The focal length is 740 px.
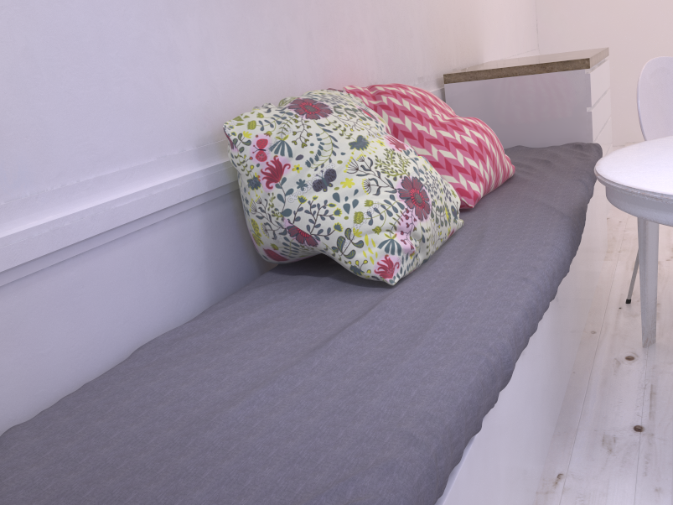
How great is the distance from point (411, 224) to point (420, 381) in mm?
586

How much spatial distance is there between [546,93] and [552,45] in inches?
119

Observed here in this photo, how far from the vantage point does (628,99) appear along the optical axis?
5.97 meters

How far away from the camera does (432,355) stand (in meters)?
1.28

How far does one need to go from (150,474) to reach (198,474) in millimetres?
72

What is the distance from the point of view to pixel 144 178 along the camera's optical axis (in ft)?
5.20

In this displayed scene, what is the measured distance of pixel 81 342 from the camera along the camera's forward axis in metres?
1.43

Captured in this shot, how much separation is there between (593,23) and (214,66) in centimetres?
489

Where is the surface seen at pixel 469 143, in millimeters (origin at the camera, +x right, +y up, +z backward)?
(416, 342, -2323)

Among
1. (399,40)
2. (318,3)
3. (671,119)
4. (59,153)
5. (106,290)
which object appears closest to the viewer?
(59,153)

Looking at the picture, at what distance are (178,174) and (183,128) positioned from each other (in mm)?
116

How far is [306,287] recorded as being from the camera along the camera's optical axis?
1722mm

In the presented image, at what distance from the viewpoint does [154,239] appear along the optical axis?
5.34ft

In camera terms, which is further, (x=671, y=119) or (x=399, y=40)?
(x=399, y=40)

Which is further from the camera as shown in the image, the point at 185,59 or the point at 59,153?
the point at 185,59

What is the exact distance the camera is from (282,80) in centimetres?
216

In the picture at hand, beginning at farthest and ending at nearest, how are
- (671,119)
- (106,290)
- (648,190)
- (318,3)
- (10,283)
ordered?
1. (671,119)
2. (318,3)
3. (648,190)
4. (106,290)
5. (10,283)

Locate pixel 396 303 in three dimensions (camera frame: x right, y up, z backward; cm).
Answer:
(12, -10, -152)

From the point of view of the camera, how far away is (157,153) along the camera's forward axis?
5.37 feet

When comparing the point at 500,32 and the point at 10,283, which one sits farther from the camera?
the point at 500,32

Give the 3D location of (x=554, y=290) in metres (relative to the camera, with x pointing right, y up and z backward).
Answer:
(0.49, -0.09, -1.69)

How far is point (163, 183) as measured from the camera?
1621 mm

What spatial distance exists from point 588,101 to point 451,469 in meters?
2.59
